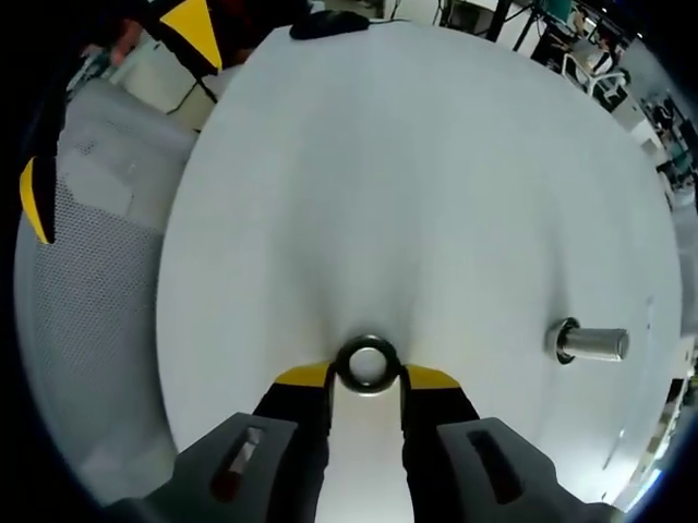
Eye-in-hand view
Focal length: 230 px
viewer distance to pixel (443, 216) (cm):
13
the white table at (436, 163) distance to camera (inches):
5
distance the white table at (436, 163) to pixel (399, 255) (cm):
7
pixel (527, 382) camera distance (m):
0.11
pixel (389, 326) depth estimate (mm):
120
